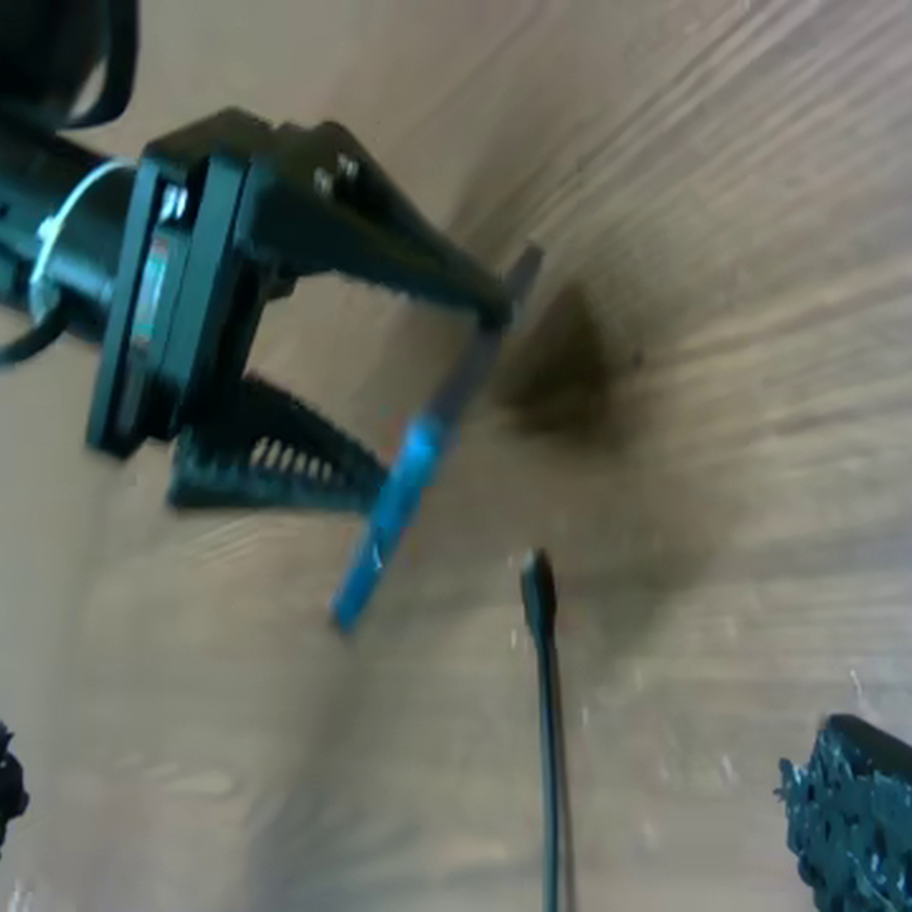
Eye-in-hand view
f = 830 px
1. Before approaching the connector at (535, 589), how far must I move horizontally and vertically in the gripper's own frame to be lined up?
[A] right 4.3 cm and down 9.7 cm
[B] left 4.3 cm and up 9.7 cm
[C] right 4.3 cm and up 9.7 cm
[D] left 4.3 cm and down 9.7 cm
A
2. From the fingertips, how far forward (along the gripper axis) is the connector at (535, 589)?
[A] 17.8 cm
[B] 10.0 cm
A
